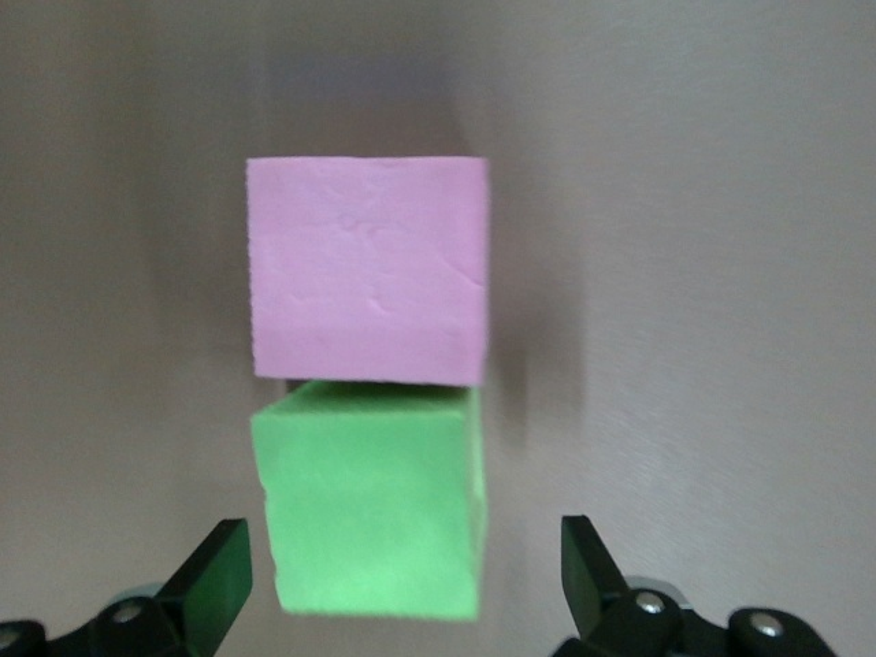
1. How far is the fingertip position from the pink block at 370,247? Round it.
Roughly 3 in
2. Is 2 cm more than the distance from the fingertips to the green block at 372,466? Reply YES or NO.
NO
